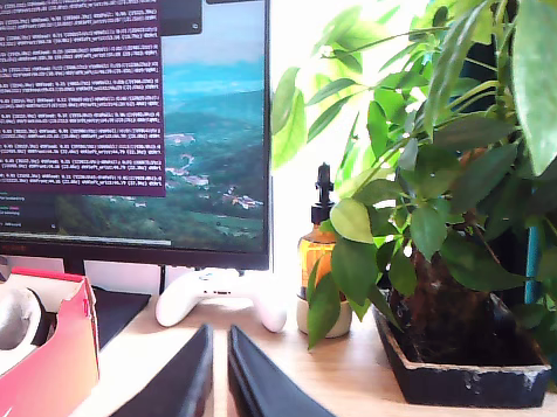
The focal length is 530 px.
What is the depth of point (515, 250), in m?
0.50
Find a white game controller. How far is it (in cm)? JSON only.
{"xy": [192, 287], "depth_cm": 64.5}
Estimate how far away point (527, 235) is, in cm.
50.8
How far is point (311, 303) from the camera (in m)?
0.56
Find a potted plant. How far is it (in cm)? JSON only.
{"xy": [441, 179], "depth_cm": 42.4}
